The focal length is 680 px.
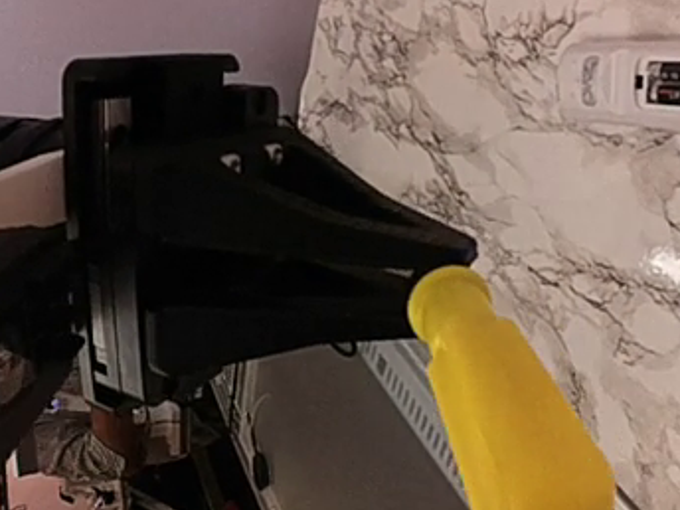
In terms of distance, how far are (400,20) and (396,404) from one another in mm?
341

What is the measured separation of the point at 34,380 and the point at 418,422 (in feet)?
1.573

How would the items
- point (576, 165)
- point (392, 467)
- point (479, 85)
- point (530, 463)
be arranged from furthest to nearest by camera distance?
1. point (392, 467)
2. point (479, 85)
3. point (576, 165)
4. point (530, 463)

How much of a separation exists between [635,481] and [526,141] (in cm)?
22.4

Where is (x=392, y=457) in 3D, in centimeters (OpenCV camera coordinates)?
(4.9, 19.0, 62.0)

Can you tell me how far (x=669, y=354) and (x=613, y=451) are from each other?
0.075 meters

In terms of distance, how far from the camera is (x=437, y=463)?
54.6 centimetres

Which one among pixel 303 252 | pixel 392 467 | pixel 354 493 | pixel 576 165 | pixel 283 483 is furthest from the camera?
pixel 283 483

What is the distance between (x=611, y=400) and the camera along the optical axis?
14.62 inches

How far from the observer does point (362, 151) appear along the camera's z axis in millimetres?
641

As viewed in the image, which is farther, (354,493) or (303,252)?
(354,493)

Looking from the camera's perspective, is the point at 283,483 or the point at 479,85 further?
the point at 283,483

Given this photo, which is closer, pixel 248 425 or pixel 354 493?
pixel 354 493

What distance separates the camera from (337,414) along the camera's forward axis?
0.726 metres

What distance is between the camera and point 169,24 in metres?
0.731

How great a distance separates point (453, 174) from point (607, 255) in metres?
0.166

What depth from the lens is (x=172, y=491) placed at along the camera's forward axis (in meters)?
3.175

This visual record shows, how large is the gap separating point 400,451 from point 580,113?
35.8 cm

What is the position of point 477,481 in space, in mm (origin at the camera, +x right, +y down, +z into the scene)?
(18, 31, 88)

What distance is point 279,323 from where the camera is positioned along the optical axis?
0.164m

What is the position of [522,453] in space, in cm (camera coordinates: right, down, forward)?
(2.3, 2.5, 8.2)

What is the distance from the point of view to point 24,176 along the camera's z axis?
157 millimetres

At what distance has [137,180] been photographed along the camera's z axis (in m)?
0.158
